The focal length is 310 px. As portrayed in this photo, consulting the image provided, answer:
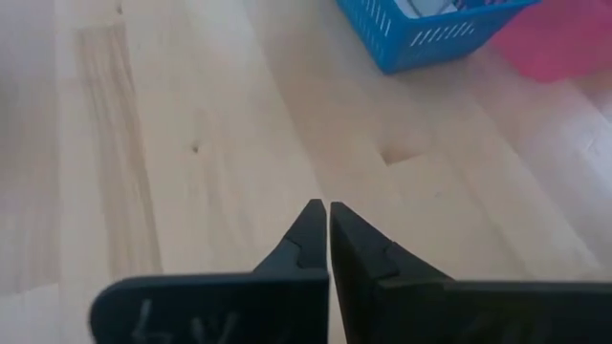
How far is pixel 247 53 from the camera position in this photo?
0.236 m

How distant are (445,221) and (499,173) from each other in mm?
57

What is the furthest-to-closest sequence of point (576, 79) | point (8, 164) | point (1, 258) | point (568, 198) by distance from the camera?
point (576, 79), point (568, 198), point (8, 164), point (1, 258)

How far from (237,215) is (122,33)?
17.6cm

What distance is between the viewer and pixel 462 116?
22.6 cm

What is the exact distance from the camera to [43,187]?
0.172 m

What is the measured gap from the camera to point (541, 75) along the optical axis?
0.839 ft

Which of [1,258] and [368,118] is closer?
[1,258]

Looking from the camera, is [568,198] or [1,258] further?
[568,198]

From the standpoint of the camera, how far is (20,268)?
15.1cm

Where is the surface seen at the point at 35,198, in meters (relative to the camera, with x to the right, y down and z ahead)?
(-0.149, 0.016, 0.169)

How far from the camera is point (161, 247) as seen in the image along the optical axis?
6.38 inches

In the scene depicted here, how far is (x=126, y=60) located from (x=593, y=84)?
14.64 inches

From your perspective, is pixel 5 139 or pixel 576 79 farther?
pixel 576 79

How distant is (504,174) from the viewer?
0.205 m

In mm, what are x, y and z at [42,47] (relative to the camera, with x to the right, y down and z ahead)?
(-191, -89, 222)

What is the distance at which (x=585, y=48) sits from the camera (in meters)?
0.279

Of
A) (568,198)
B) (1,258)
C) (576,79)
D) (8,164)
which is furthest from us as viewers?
(576,79)

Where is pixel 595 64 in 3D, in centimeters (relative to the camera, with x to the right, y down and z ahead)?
(25.4, -9.2, 26.9)

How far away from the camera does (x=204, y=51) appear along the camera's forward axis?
23.3cm

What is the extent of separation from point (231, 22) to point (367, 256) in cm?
24.2

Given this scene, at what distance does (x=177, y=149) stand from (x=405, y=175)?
14.4cm

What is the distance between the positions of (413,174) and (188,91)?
16.1cm
